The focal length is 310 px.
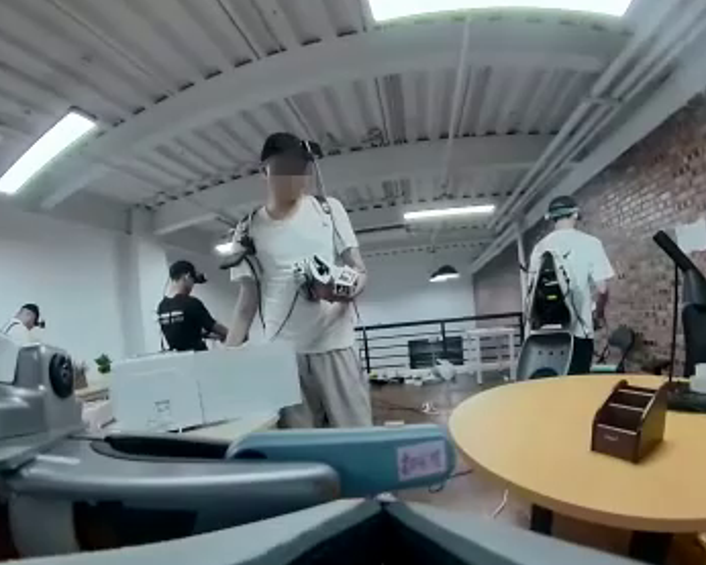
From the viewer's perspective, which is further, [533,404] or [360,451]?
[533,404]

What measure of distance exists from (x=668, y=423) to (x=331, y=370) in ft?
3.882

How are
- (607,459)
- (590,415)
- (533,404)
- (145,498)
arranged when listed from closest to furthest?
(145,498) → (607,459) → (590,415) → (533,404)

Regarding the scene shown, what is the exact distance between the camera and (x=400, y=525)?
7.5 centimetres

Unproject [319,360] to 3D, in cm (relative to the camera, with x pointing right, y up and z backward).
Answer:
(-14.8, -32.8, -129.3)

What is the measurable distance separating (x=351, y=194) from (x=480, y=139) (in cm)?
194.8

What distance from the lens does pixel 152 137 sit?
7.371ft

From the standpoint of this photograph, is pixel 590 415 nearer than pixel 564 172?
Yes

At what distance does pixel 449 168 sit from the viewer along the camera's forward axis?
3.262 m

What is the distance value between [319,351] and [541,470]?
0.997 m

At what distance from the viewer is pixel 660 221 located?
1779 millimetres

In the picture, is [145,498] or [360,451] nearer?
[145,498]

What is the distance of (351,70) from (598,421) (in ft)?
7.452

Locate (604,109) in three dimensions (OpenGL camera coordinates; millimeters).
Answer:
(1903, 1479, -1901)

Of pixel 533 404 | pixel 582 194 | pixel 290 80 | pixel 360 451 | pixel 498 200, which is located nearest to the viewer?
pixel 360 451

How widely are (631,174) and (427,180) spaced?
8.332 ft

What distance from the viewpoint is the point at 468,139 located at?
322.6cm

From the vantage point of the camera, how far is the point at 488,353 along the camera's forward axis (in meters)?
4.319

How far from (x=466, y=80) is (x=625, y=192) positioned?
1705 mm

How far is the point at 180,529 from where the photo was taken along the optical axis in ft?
0.217

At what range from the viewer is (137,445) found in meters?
0.108

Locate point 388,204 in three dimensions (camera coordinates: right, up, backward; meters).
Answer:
(0.537, 1.208, -4.796)

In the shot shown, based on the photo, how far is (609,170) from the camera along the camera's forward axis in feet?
7.907
